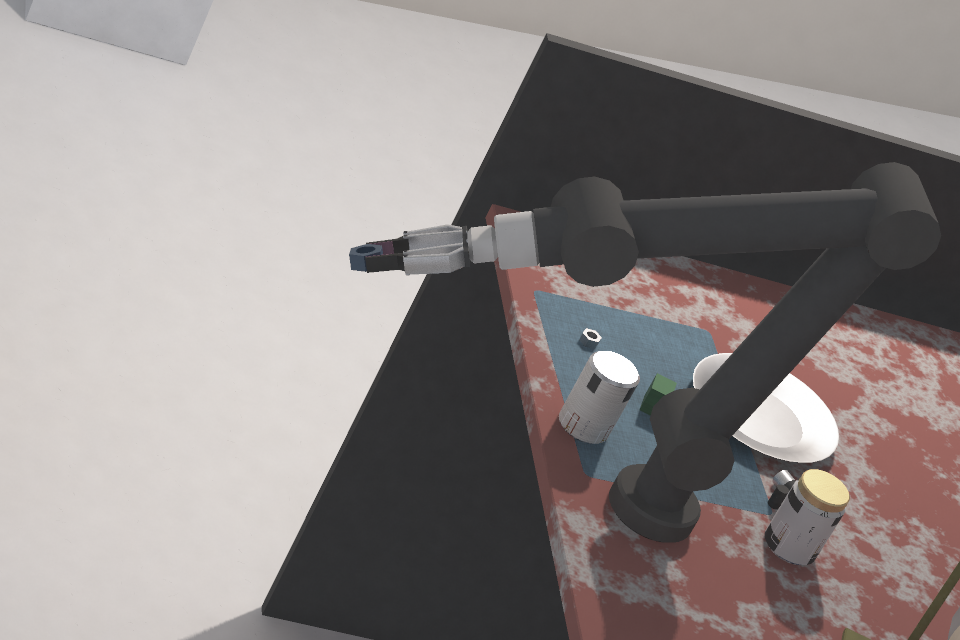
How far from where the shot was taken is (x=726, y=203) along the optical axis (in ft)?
12.183

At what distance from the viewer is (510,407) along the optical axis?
4.828 meters

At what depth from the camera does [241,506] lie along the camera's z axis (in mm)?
5243

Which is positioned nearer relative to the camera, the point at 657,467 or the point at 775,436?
the point at 657,467

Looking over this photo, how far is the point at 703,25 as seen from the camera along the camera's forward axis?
23.359 ft

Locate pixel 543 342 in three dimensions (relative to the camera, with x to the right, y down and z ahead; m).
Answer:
(0.089, 0.031, 4.257)

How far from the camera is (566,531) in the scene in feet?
12.911

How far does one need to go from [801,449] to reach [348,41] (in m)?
2.577

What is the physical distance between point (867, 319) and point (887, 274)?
0.117m

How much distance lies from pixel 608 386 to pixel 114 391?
153.5cm

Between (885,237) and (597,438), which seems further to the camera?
(597,438)

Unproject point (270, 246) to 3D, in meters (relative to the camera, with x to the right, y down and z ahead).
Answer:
(-0.405, -0.142, 5.895)

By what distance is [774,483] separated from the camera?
4.202m

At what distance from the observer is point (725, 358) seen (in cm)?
437.9

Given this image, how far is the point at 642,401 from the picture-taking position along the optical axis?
4238mm

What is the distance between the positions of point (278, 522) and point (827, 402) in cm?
120.1

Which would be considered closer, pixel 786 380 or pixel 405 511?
pixel 786 380
